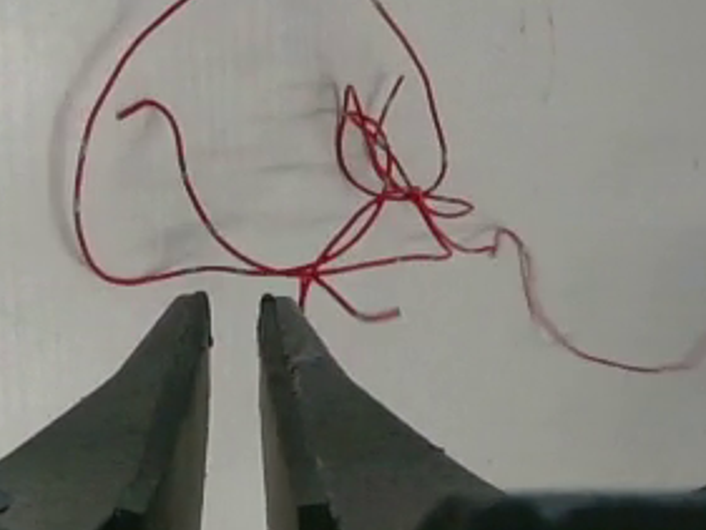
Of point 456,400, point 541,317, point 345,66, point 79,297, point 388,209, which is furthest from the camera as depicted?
point 541,317

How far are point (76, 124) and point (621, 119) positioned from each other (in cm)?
24.1

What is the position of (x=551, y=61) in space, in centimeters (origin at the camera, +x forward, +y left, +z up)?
(36.4, -7.1, 7.4)

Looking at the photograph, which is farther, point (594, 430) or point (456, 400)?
point (594, 430)

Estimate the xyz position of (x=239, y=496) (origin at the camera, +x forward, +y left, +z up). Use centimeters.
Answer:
(30.1, 3.5, -7.0)

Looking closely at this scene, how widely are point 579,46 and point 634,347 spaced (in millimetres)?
141

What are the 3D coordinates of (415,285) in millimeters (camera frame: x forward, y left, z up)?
(338, -20, -6)

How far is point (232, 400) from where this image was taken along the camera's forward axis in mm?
291

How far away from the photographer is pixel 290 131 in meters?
0.286

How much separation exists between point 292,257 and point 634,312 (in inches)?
7.85

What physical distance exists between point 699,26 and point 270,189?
23.8 centimetres

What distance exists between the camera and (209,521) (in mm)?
294

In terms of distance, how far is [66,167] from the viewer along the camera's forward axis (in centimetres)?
23.8

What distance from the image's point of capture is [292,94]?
0.284m

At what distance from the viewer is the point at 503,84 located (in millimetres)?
348

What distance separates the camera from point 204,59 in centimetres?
26.0

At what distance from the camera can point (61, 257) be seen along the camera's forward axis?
0.242 m

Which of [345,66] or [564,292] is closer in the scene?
[345,66]

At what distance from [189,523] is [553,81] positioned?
28.4cm

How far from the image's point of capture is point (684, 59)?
426 millimetres

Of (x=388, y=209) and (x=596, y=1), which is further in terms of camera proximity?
(x=596, y=1)

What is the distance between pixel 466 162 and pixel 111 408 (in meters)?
0.258

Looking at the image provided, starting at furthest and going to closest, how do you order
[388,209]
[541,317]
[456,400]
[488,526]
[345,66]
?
[541,317], [456,400], [388,209], [345,66], [488,526]
